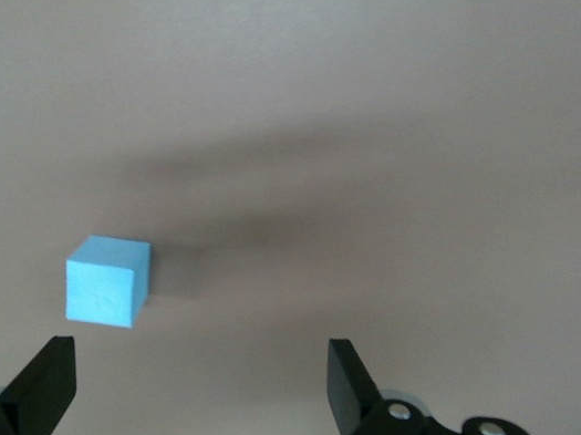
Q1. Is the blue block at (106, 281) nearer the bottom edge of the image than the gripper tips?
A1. no

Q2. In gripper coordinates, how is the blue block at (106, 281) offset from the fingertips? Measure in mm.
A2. left: 101 mm; down: 44 mm; forward: 218 mm

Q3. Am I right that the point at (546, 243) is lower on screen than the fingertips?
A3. no

